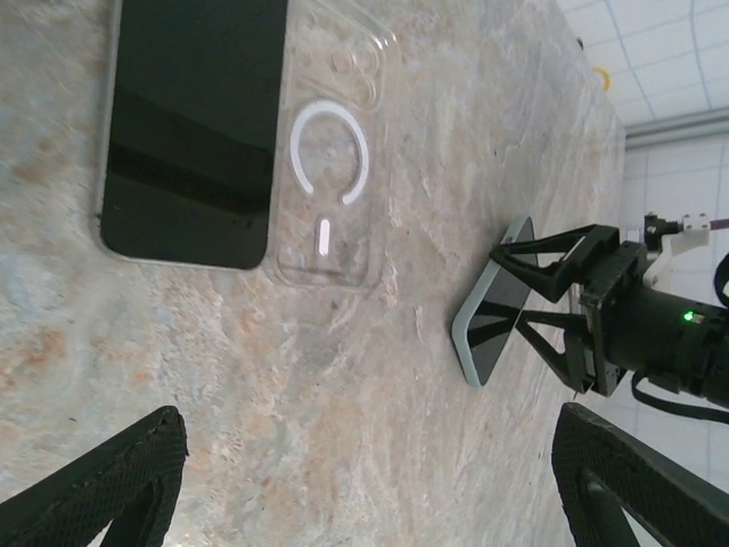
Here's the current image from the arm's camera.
pre-approach fingertip alignment for the phone located at <188, 148> ... 0.07 m to the left, 0.04 m up.
the phone located at <188, 148> depth along approach from fingertips ... 0.11 m.
